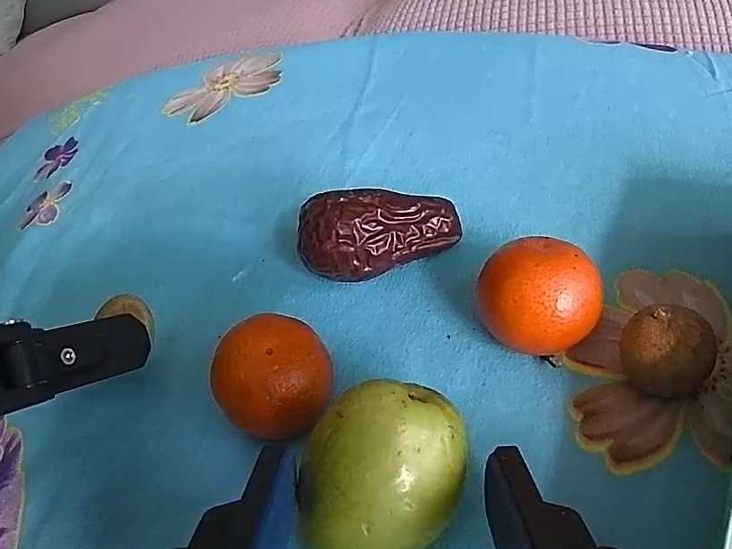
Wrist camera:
**Question:** If you set aside whichever of the green pear and the dark red date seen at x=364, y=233 is farther from the camera, is the green pear what remains?
**Answer:** yes

**Question:** In the OpenGL convention, where the camera looks down the negative z axis, which object has the more negative z value, the green pear or the dark red date?
**Answer:** the dark red date

**Question:** Using the usual image convention with the origin at the top-left corner, which has a greater row index: the green pear or the dark red date?
**Answer:** the green pear

